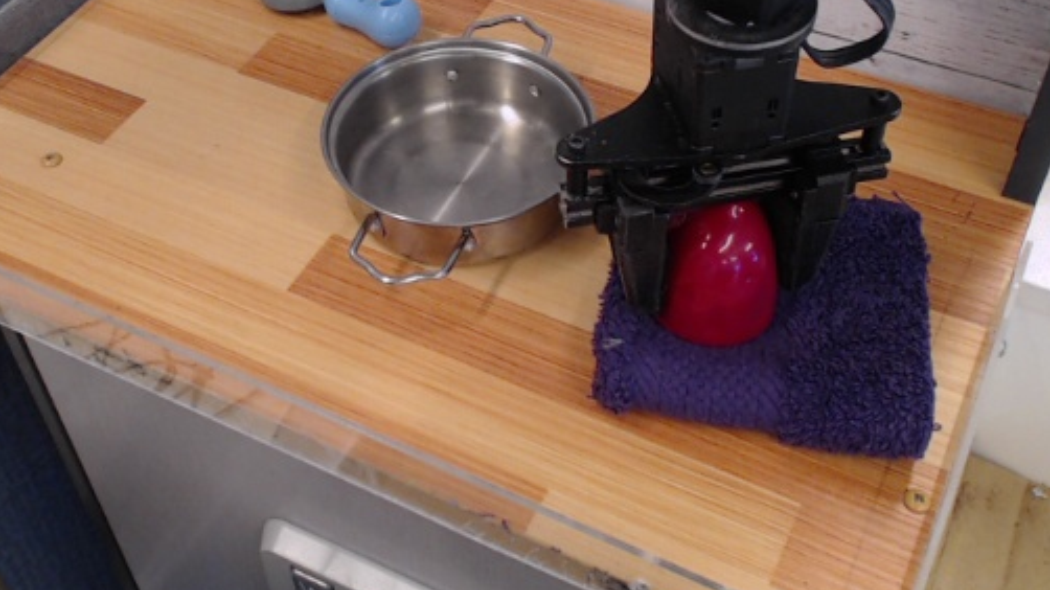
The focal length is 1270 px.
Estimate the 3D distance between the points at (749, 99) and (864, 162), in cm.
5.7
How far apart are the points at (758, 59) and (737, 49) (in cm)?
1.6
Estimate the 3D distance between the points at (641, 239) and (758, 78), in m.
0.062
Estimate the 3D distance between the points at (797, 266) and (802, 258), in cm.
0.4
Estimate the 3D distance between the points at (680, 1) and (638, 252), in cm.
8.0
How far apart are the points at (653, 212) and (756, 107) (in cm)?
4.3
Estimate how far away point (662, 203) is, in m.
0.375
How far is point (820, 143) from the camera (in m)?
0.381
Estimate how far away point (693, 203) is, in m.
0.385
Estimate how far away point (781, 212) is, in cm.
40.6
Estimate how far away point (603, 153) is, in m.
0.366
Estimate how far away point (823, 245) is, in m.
0.395
